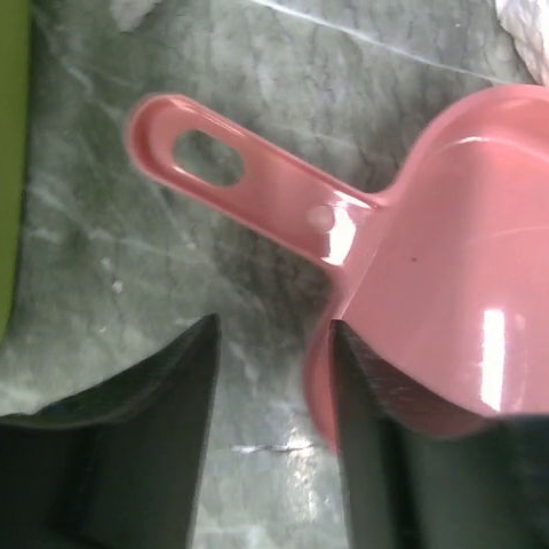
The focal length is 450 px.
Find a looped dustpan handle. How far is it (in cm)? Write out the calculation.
Pixel: (284, 199)
Opposite edges: (131, 117), (355, 237)
Apparent size = √((355 − 131)² + (237 − 117)²) = 254 px
True size ≈ 7.8 cm
Distance = focal length × true size ÷ apparent size = 450 × 7.8 ÷ 254 = 13.8 cm
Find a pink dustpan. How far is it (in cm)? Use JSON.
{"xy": [496, 275], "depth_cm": 16.7}
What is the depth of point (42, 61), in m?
0.182
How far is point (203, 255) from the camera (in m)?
0.180
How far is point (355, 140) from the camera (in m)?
0.172
